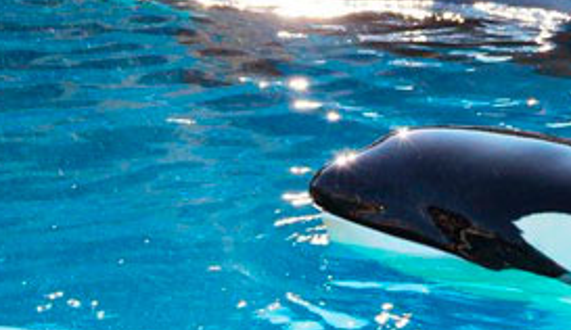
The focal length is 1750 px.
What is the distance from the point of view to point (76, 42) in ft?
33.8

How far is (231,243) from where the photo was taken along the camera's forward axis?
6712mm

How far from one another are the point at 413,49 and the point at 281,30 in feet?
3.10

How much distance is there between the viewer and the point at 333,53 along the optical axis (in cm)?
971

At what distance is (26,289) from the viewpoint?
248 inches

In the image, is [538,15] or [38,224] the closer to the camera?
[38,224]

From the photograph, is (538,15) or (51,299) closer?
(51,299)

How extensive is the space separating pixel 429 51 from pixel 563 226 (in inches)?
150

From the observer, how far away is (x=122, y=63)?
9.76 meters

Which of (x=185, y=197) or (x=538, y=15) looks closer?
(x=185, y=197)

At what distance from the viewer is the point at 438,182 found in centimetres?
626

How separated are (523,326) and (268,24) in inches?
191

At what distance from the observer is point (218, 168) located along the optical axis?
7.71m

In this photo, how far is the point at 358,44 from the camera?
9805mm

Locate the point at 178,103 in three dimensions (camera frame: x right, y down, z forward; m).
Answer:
(-0.54, -0.31, 8.88)

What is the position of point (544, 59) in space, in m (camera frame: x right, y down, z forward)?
(1.37, -0.56, 9.20)

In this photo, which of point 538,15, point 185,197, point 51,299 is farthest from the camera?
point 538,15

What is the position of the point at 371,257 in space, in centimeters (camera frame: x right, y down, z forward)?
(32, 34, 644)

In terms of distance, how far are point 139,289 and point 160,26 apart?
4556 mm

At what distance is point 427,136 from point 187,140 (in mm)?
1963

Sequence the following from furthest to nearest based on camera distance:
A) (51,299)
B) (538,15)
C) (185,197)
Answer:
(538,15) → (185,197) → (51,299)

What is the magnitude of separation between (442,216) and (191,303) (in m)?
0.94

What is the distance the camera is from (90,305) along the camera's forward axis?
242 inches
